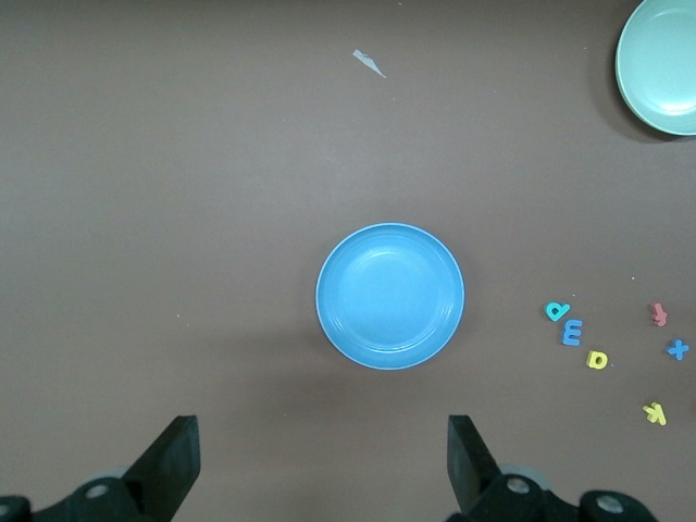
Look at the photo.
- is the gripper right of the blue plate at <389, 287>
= no
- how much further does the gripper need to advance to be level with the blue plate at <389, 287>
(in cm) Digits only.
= 41.6
